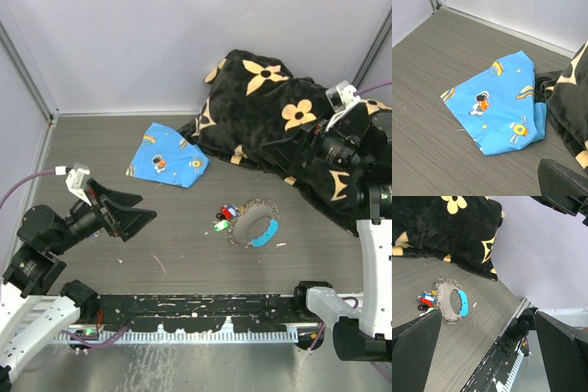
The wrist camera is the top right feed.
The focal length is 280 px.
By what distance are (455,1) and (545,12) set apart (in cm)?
36.0

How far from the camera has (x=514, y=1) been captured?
809 mm

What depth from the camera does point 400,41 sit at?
3.115 feet

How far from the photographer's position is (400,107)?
0.76 meters

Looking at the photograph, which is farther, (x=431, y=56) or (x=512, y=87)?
(x=431, y=56)

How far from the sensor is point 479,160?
0.61 m

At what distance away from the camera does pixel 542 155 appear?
598 millimetres

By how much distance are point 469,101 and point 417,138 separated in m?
0.16

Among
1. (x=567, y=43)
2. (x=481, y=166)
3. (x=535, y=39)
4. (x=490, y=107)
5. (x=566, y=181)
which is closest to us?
(x=566, y=181)

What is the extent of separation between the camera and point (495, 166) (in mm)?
597

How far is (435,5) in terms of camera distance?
3.478 ft

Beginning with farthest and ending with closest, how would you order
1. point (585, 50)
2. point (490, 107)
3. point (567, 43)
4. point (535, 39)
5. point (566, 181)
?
point (535, 39)
point (567, 43)
point (490, 107)
point (585, 50)
point (566, 181)

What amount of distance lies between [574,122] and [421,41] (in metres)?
0.58

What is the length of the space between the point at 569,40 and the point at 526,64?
13.1cm

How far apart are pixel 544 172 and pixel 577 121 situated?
42.3 centimetres

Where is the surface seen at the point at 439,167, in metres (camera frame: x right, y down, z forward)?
(-0.114, 0.158, 0.617)

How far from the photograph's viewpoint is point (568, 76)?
0.57m

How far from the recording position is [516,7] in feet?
2.70

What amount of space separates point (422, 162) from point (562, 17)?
493 millimetres

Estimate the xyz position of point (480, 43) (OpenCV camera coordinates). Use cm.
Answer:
(-2.9, -16.1, 86.5)

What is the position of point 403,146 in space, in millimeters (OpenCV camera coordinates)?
(-213, 121, 670)

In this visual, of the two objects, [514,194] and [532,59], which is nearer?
[514,194]

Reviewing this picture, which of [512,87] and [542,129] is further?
[512,87]
